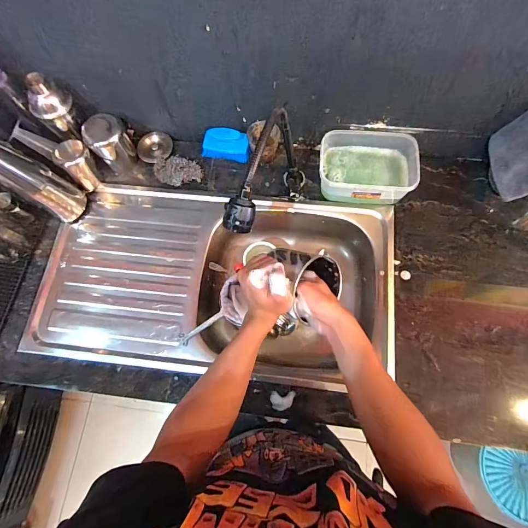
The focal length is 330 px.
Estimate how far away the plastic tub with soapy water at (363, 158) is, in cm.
71.8
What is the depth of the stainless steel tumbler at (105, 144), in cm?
75.3
